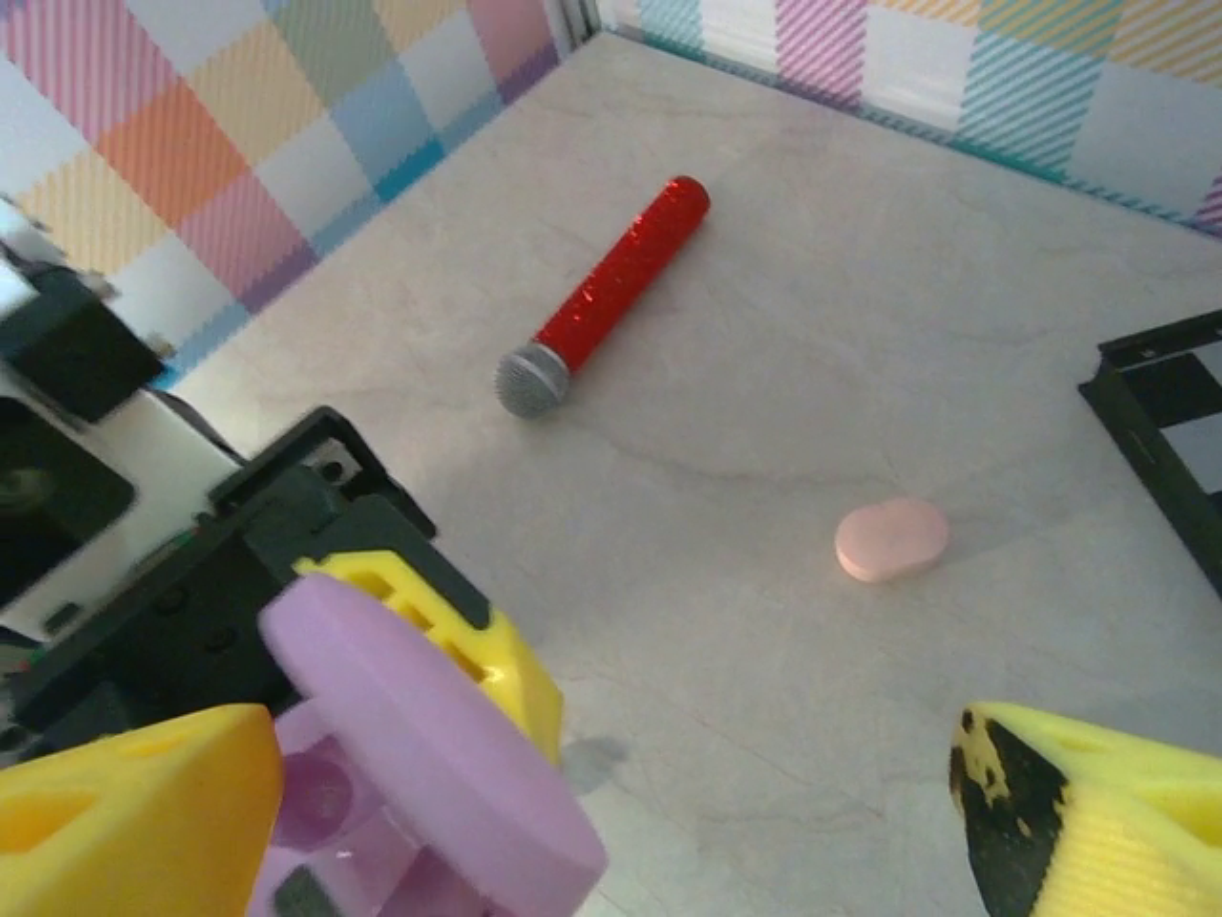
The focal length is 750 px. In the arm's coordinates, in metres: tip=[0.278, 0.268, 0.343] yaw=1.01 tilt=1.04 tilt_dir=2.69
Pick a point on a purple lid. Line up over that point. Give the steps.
Purple lid: at (428, 746)
Going straight down, the gripper lands at: (746, 891)
Error right in the picture ≈ -0.021 m
Error up in the picture ≈ -0.001 m
Picture right, in the arm's axes = (cos(yaw), sin(yaw)) = (cos(1.01), sin(1.01)) = (0.532, 0.847)
Picture up, in the arm's axes = (-sin(yaw), cos(yaw)) = (-0.847, 0.532)
Move = error right * picture right + error up * picture up = -0.021 * (0.532, 0.847) + (-0.001) * (-0.847, 0.532) = (-0.010, -0.018) m
New position = tip + move = (0.278, 0.268) + (-0.010, -0.018) = (0.268, 0.250) m
Length of the move = sqrt((-0.010)^2 + (-0.018)^2) = 0.021 m
Lined up before the move (within 0.02 m)? 0.021 >= 0.02, so no
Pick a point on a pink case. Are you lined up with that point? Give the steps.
Pink case: at (892, 539)
Going straight down, the gripper lands at: (746, 891)
Error right in the picture ≈ 0.099 m
Error up in the picture ≈ 0.164 m
Picture right, in the arm's axes = (cos(yaw), sin(yaw)) = (cos(1.01), sin(1.01)) = (0.532, 0.847)
Picture up, in the arm's axes = (-sin(yaw), cos(yaw)) = (-0.847, 0.532)
Move = error right * picture right + error up * picture up = 0.099 * (0.532, 0.847) + 0.164 * (-0.847, 0.532) = (-0.086, 0.171) m
New position = tip + move = (0.278, 0.268) + (-0.086, 0.171) = (0.192, 0.439) m
Length of the move = sqrt((-0.086)^2 + 0.171^2) = 0.191 m
Lined up (within 0.02 m)? 0.191 >= 0.02, so no
